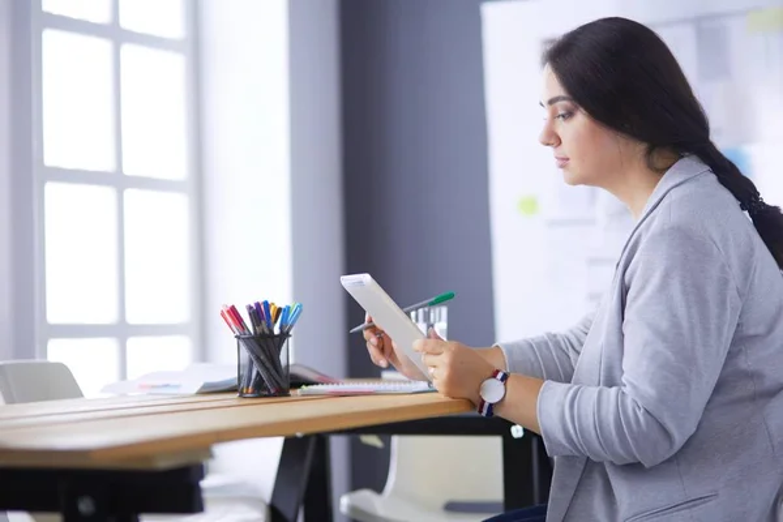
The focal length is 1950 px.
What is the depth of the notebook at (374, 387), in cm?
336.9
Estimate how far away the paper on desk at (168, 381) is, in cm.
354.4
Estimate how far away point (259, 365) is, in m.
3.304
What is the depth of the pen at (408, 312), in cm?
337.2
